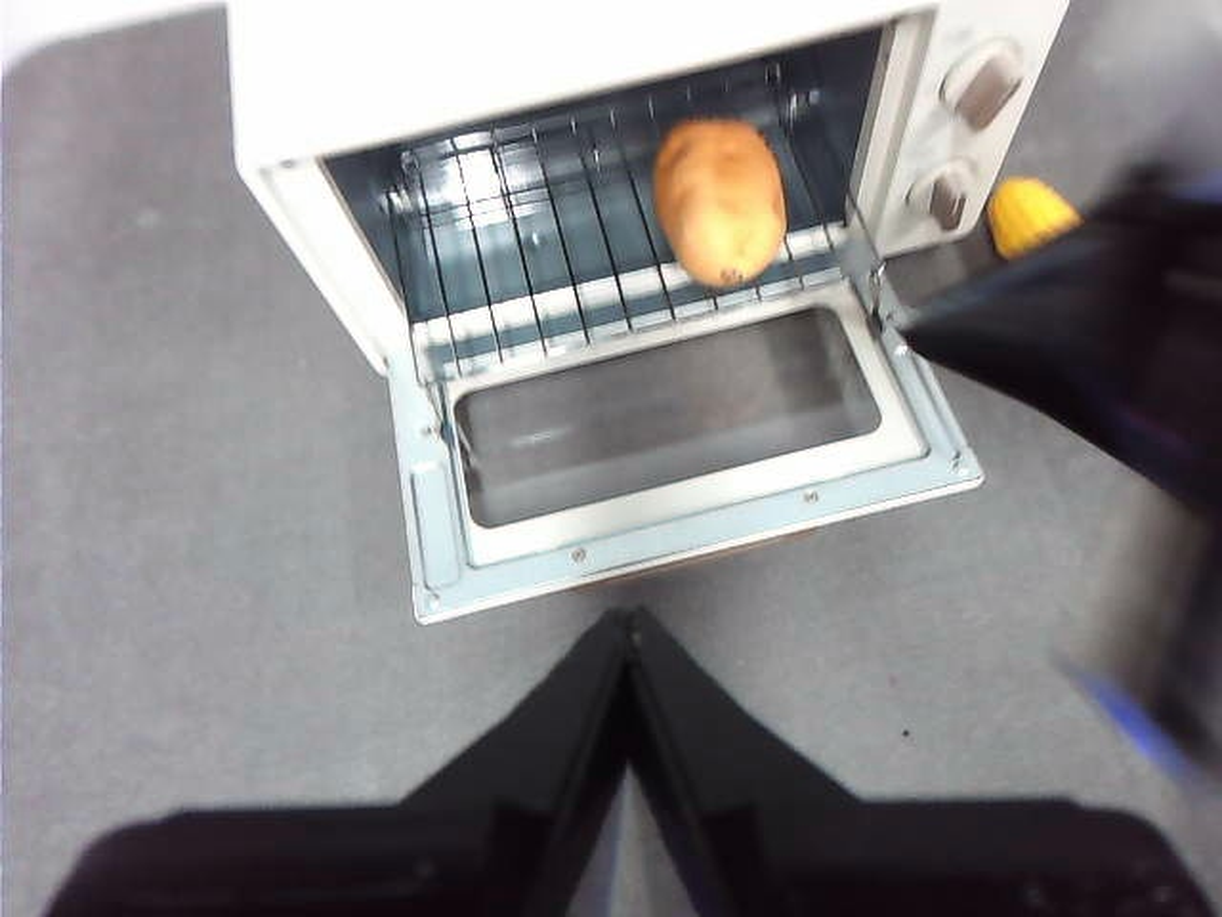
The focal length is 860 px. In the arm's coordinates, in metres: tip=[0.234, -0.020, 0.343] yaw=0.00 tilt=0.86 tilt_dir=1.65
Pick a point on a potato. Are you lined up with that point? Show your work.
Potato: at (718, 199)
Where the gripper would land if it went straight down: (695, 853)
Error right in the image ≈ 0.027 m
Error up in the image ≈ 0.269 m
Image right, in the arm's axes = (cos(yaw), sin(yaw)) = (cos(0.00), sin(0.00)) = (1.000, 0.000)
Image up, in the arm's axes = (-sin(yaw), cos(yaw)) = (0.000, 1.000)
Move = error right × image right + error up × image up = 0.027 × (1.000, 0.000) + 0.269 × (0.000, 1.000) = (0.027, 0.269) m
New position = tip + move = (0.234, -0.020) + (0.027, 0.269) = (0.261, 0.249) m
Length of the move = √(0.027² + 0.269²) = 0.270 m
Lined up (within 0.02 m)? 0.270 ≥ 0.02, so no
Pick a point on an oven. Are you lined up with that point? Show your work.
Oven: at (608, 415)
Where the gripper would land if it went straight down: (695, 853)
Error right in the image ≈ -0.041 m
Error up in the image ≈ 0.237 m
Image right, in the arm's axes = (cos(yaw), sin(yaw)) = (cos(0.00), sin(0.00)) = (1.000, 0.000)
Image up, in the arm's axes = (-sin(yaw), cos(yaw)) = (0.000, 1.000)
Move = error right × image right + error up × image up = -0.041 × (1.000, 0.000) + 0.237 × (0.000, 1.000) = (-0.041, 0.237) m
New position = tip + move = (0.234, -0.020) + (-0.041, 0.237) = (0.193, 0.217) m
Length of the move = √((-0.041)² + 0.237²) = 0.241 m
Lined up (within 0.02 m)? 0.241 ≥ 0.02, so no
